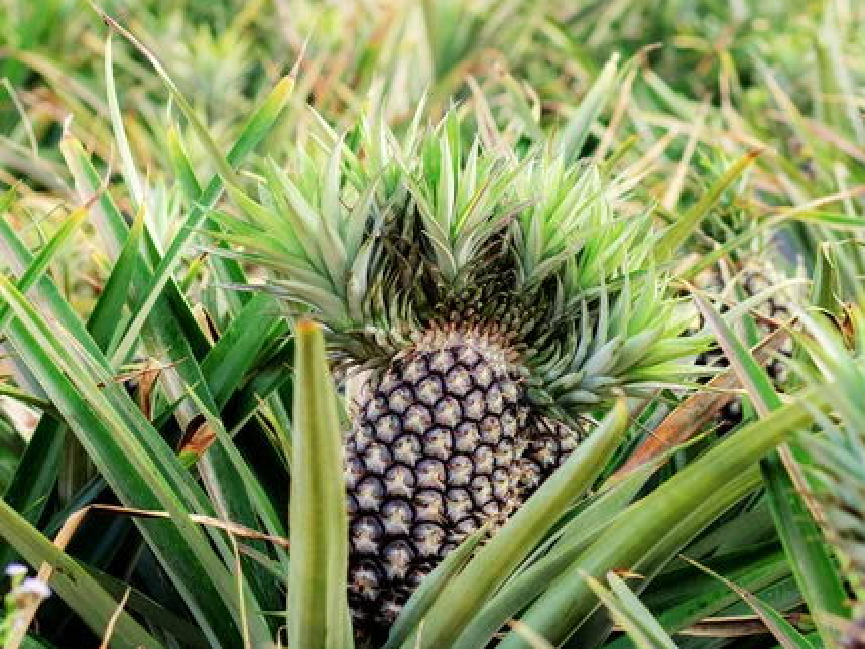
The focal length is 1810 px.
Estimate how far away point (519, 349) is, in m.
1.107
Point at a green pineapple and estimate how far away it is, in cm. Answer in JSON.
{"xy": [458, 325], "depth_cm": 109.5}
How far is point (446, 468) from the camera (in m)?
1.051
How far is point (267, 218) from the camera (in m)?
1.060
